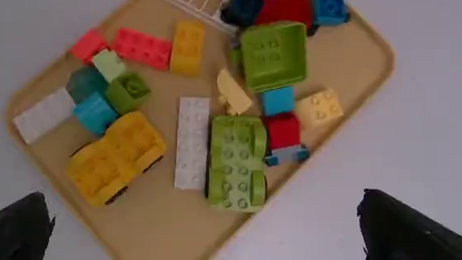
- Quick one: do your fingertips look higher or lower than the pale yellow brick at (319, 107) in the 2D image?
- Lower.
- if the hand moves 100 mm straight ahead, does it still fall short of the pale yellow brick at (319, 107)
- Yes.
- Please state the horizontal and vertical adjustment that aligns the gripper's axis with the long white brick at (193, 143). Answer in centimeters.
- Left 1.2 cm, then down 12.7 cm.
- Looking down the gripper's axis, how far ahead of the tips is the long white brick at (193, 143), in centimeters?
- 21.5 cm.
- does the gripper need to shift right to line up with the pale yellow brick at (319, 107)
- Yes.
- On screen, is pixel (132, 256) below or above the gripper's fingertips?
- Below.
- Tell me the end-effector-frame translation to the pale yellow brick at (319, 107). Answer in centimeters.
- Right 12.3 cm, then down 9.6 cm, then forward 23.5 cm.
